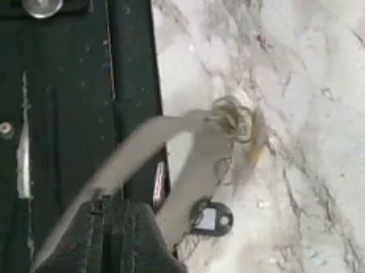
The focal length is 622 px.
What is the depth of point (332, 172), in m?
0.409
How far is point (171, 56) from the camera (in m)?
0.441
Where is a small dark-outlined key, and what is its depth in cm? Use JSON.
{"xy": [213, 216], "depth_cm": 40.3}
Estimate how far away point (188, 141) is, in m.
0.421
